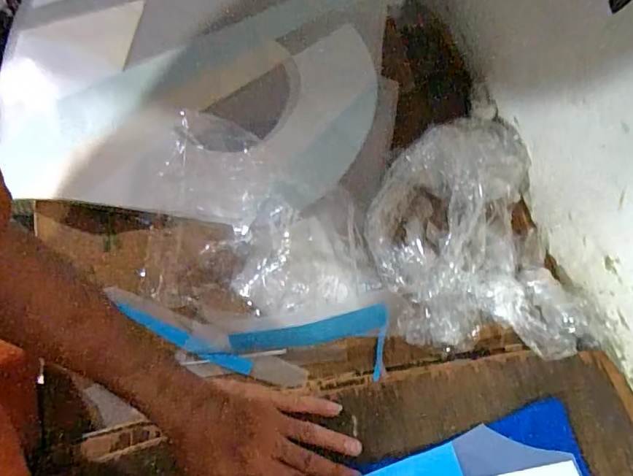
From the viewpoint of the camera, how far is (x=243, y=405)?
44.2cm

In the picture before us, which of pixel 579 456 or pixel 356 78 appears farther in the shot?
pixel 356 78

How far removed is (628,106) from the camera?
0.399 metres

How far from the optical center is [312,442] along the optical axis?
448 mm

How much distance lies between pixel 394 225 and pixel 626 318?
25.0 centimetres

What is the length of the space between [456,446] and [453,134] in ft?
1.051

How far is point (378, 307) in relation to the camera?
20.52 inches

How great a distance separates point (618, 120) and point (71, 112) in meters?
0.605

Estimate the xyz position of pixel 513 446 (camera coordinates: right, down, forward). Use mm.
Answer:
(191, 201, 454)

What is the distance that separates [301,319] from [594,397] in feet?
0.991

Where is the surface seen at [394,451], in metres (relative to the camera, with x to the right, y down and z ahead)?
(0.075, 0.206, 0.453)

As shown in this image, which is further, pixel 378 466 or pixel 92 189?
pixel 92 189

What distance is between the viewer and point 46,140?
581mm

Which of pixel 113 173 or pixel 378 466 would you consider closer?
pixel 378 466

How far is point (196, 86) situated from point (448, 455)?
500mm

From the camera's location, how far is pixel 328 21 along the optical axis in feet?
2.062

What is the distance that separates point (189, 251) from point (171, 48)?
267 millimetres

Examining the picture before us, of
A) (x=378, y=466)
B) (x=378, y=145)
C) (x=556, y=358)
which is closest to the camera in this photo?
(x=378, y=466)

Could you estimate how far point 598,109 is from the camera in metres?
0.437

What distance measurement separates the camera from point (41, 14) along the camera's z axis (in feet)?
2.114

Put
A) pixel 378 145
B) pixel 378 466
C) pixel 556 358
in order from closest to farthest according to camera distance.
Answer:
pixel 378 466, pixel 556 358, pixel 378 145

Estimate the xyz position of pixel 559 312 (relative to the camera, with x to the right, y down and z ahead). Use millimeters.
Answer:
(263, 81, 508)

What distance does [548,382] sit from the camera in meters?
0.475
